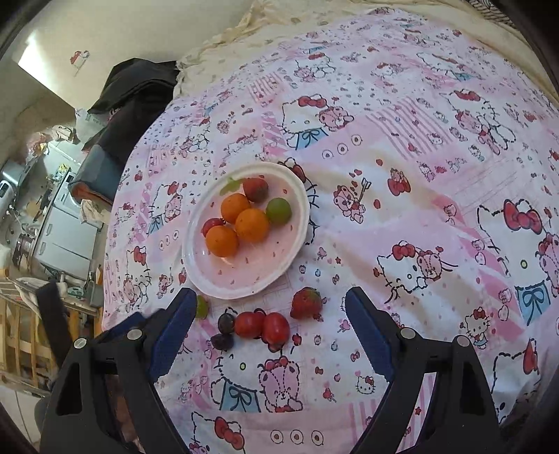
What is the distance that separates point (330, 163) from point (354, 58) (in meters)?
0.309

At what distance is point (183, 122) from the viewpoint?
0.556 m

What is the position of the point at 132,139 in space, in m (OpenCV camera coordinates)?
(-0.527, -0.356, 0.646)

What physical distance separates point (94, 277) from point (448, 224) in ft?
8.618

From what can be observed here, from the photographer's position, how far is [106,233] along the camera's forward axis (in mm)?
1985

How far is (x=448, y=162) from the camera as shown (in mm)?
167

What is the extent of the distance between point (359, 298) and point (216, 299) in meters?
0.214

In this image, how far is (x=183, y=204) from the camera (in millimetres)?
361

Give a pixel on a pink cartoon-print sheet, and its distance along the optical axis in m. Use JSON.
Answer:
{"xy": [401, 195], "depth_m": 0.196}

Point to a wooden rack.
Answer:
(20, 335)

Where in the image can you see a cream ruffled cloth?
(224,39)

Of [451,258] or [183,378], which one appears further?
[183,378]

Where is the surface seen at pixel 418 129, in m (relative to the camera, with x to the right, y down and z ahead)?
(0.182, -0.127, 0.197)

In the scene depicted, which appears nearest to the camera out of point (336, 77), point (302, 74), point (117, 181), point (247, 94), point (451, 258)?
point (451, 258)

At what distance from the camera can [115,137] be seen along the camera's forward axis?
562 millimetres

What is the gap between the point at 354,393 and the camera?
13.5cm

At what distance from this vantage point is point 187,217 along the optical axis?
34.4cm

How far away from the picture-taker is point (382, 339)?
67 mm

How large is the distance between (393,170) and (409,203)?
0.041 m

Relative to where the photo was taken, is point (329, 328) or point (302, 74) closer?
point (329, 328)
